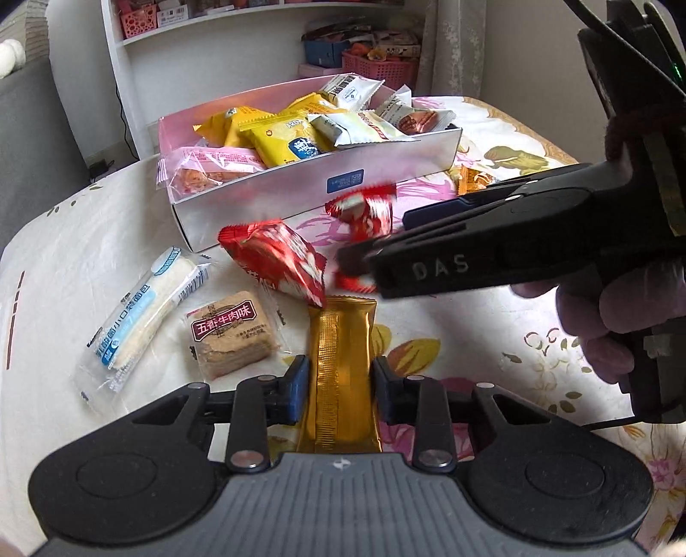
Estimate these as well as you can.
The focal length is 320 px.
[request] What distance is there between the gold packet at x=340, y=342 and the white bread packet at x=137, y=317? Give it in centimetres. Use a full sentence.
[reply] Going straight from the gold packet at x=340, y=342 to the white bread packet at x=137, y=317 covers 11.9 centimetres.
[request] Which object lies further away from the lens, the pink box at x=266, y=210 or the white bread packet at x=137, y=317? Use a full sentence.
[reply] Of the pink box at x=266, y=210 and the white bread packet at x=137, y=317, the one sitting further away is the pink box.
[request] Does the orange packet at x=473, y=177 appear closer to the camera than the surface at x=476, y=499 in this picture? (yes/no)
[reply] No.
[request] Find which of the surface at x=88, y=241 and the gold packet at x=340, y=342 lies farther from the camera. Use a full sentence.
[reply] In terms of distance to the camera, between the surface at x=88, y=241 and the gold packet at x=340, y=342 the larger belongs to the surface at x=88, y=241.
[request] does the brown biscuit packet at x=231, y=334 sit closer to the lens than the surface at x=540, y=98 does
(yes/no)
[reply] Yes.
